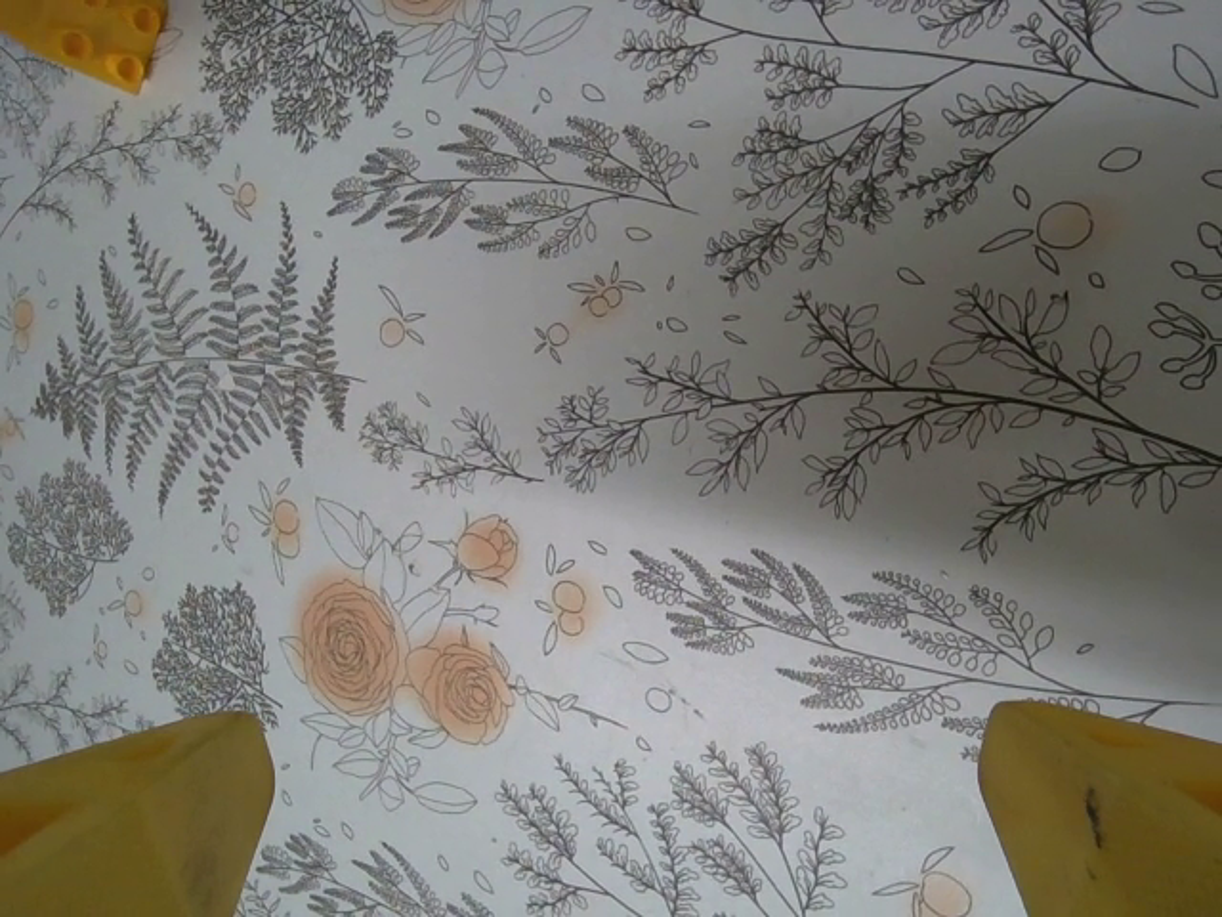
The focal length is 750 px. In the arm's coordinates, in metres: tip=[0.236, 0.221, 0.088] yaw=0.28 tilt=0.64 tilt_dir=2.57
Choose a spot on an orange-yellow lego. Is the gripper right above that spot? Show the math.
Orange-yellow lego: pixel (104, 39)
Going straight down, the gripper lands at: (776, 627)
Offset right in the image ≈ -0.204 m
Offset up in the image ≈ 0.174 m
Image right, in the arm's axes = (cos(yaw), sin(yaw)) = (cos(0.28), sin(0.28)) = (0.961, 0.276)
Image up, in the arm's axes = (-sin(yaw), cos(yaw)) = (-0.276, 0.961)
Move = offset right * image right + offset up * image up = -0.204 * (0.961, 0.276) + 0.174 * (-0.276, 0.961) = (-0.244, 0.111) m
New position = tip + move = (0.236, 0.221) + (-0.244, 0.111) = (-0.008, 0.332) m
Distance to move = sqrt((-0.244)^2 + 0.111^2) = 0.268 m
Lined up (within 0.02 m)? 0.268 >= 0.02, so no
